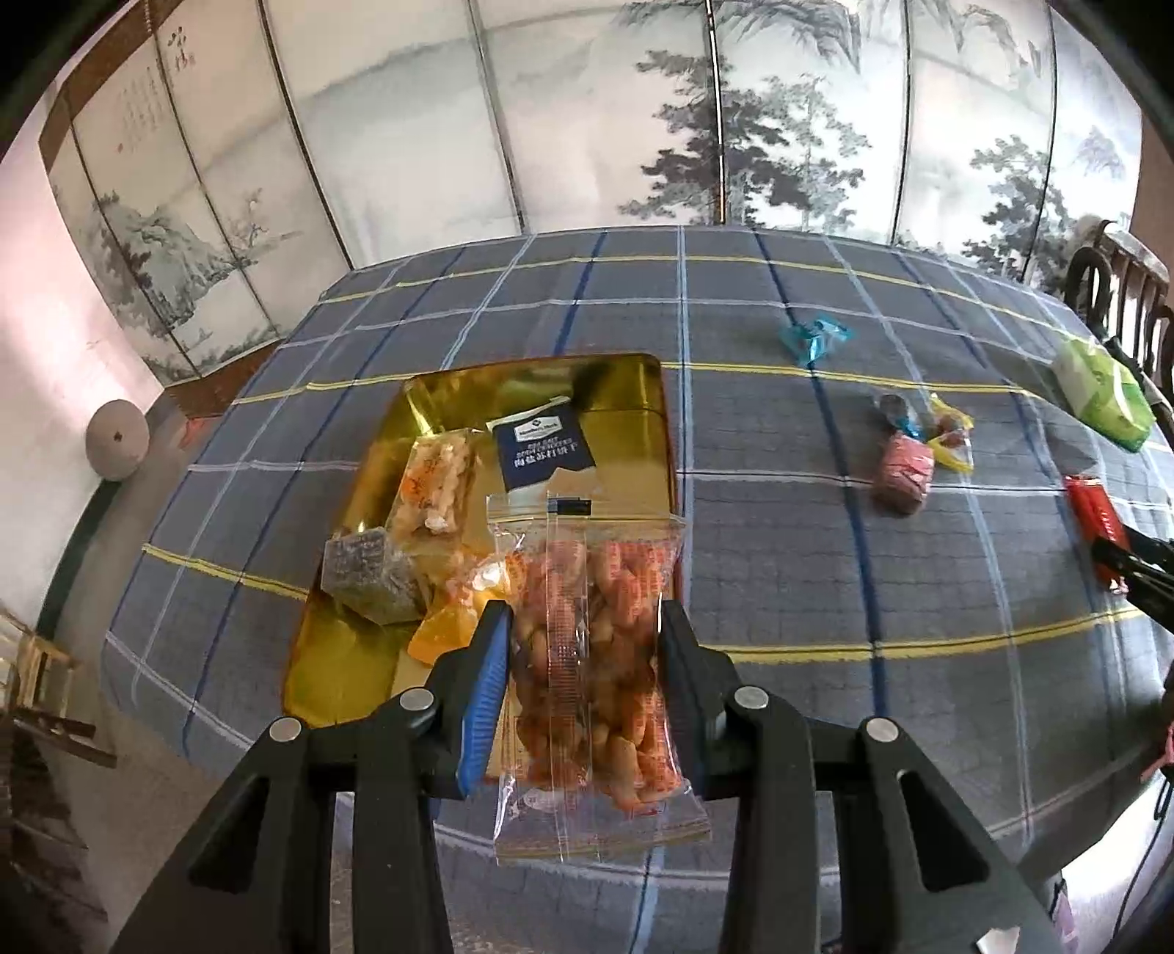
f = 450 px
[request] In a depth map where nearer surfaces are rendered brighter, which of the grey block seen at (371, 577) or the dark blue packet seen at (544, 450) would appear brighter?
[reply] The grey block
[request] To hide the grey block seen at (371, 577), which half of the photo should you cover, the right or left?
[reply] Left
